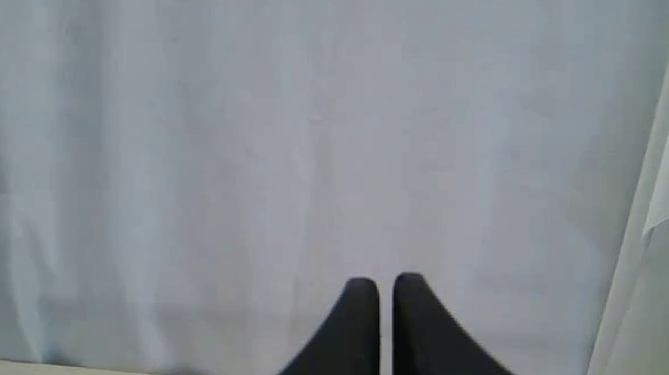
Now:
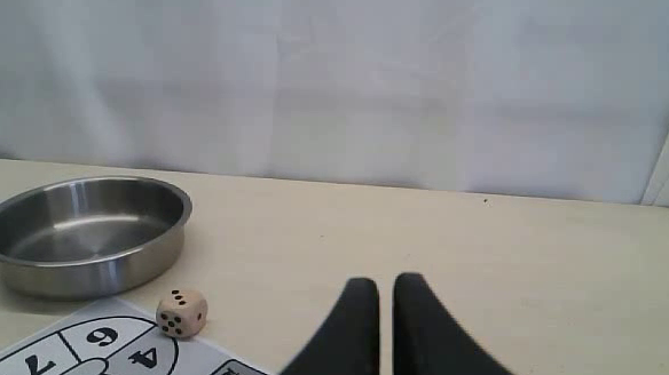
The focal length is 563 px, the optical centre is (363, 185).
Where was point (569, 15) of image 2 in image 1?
[507, 272]
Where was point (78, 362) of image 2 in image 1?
out of view
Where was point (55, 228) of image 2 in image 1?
out of view
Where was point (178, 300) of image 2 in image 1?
out of view
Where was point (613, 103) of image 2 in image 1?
[546, 334]
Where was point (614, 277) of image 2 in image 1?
out of view
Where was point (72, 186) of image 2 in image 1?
out of view
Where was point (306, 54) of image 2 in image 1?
[315, 292]
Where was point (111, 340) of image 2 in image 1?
out of view
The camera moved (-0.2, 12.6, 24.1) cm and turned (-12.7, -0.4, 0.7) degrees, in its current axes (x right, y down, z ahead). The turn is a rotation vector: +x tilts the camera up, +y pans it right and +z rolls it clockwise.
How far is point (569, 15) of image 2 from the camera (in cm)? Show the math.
Match in image 1: (507, 272)
Lens distortion: small
Corrected for the turn = (507, 272) rotated by (12.7, 0.4, -0.7) degrees = (510, 145)
Shift in y = 145 − 15 = 130 px
Pixels from centre = 145 − 185 = -40 px
Depth = (focal length × move down − pixels from centre × move ahead) / shift = (563 × 12.6 − (-40) × 24.1) / 130 = (7093.8 − (-964)) / 130 = 8057.8 / 130 = 62.0 cm
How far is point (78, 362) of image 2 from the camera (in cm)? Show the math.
Match in image 1: out of view, so can't triangulate
Depth ≈ 41.4 cm
